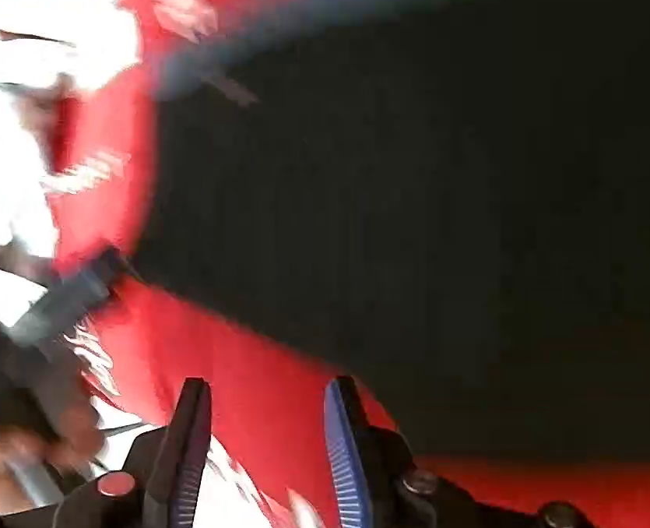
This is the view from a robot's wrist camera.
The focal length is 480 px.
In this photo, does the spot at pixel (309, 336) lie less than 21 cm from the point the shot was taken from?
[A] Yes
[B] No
B
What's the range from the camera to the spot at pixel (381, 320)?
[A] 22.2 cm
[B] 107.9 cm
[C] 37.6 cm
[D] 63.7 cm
A
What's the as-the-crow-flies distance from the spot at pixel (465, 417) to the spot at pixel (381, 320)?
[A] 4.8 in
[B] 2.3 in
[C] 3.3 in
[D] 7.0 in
B
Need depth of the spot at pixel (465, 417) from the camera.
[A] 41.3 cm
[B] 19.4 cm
B
